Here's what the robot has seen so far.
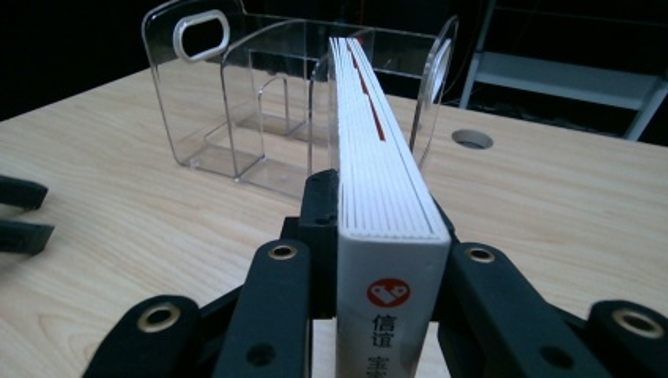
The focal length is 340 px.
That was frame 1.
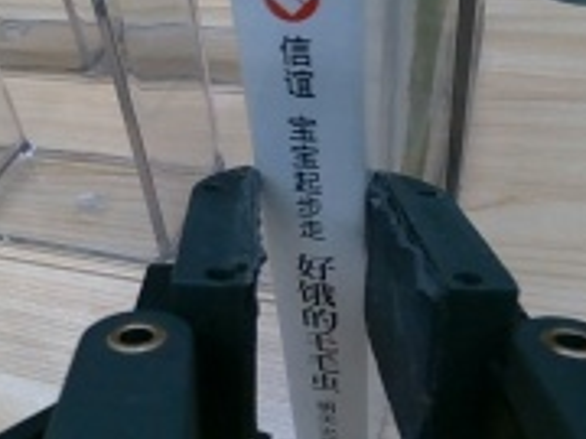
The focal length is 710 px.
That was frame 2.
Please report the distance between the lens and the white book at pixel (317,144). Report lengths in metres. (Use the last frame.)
It's roughly 0.097 metres from the lens.

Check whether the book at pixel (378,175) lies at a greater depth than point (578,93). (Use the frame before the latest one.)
No.

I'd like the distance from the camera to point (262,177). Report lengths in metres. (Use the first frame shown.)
Its depth is about 0.343 metres.

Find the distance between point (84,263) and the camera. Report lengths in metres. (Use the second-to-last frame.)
0.255 metres, roughly.

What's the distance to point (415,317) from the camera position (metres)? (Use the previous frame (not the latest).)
Around 0.071 metres.

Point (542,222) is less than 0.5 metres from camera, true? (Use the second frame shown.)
Yes.

